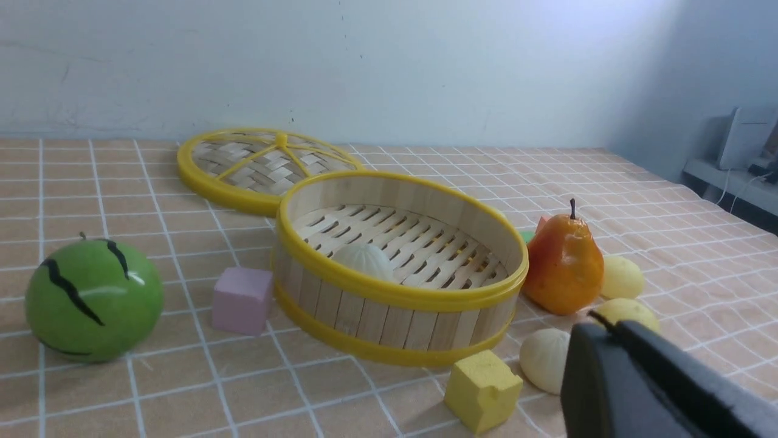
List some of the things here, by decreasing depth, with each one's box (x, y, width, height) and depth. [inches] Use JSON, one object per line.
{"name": "white electronic device", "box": [717, 106, 61, 64], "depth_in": 45.0}
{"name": "woven bamboo steamer lid", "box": [177, 127, 186, 90], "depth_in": 23.6}
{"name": "pale yellow ball", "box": [601, 255, 44, 44], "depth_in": 21.3}
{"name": "bamboo steamer basket", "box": [272, 170, 257, 197], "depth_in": 19.7}
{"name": "pale yellow ball", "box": [594, 298, 65, 35], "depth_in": 18.7}
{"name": "white dumpling", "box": [331, 243, 63, 39], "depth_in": 16.0}
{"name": "white dumpling", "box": [518, 328, 52, 67], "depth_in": 15.7}
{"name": "purple cube", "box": [212, 267, 61, 69], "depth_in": 15.1}
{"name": "yellow cube", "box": [444, 350, 79, 84], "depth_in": 13.8}
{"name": "green watermelon", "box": [25, 233, 139, 129], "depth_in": 12.3}

